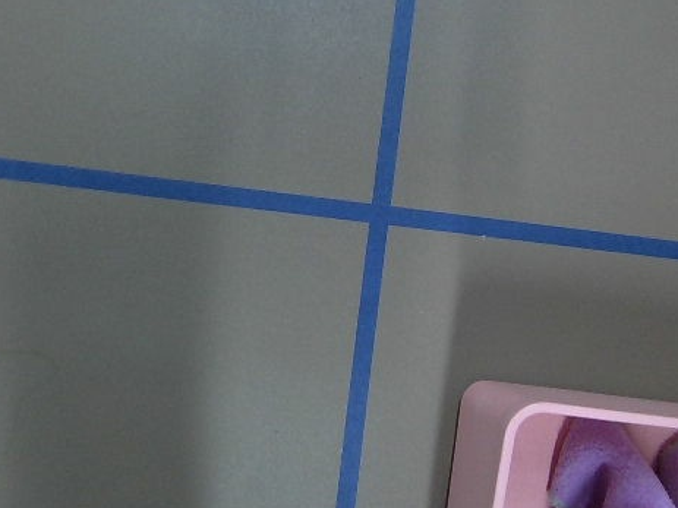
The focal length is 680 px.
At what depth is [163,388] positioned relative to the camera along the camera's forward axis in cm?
34.8

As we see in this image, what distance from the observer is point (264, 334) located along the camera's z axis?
351mm

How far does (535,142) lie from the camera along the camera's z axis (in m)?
0.360

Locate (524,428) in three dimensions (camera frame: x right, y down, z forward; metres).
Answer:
(0.099, 0.093, 0.358)

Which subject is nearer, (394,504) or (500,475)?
(500,475)

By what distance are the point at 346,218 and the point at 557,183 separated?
0.378 ft

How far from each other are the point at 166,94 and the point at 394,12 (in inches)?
4.96

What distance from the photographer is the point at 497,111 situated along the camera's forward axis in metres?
0.359

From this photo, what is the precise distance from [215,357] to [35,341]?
8.9 cm

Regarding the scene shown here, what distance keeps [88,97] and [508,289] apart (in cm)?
23.8

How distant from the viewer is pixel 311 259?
1.156 ft

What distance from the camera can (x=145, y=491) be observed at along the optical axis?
34.7 cm

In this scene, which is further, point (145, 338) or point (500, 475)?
point (145, 338)

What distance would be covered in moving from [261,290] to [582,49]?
215 mm

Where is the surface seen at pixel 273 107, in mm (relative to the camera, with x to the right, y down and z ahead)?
(-34, -76, 351)

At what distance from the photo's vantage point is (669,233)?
1.198 ft

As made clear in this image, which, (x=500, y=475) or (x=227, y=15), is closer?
(x=500, y=475)

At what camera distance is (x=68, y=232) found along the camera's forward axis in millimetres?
345

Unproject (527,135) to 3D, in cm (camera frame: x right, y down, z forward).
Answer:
(10.1, -6.4, 36.0)

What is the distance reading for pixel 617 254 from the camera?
0.363 m

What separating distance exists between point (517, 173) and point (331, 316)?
4.93 inches
